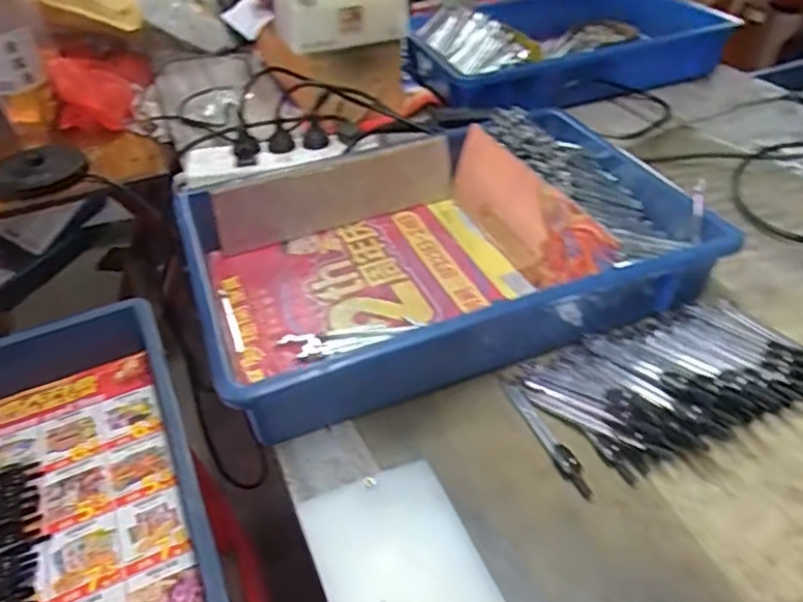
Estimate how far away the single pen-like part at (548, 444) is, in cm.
45.0
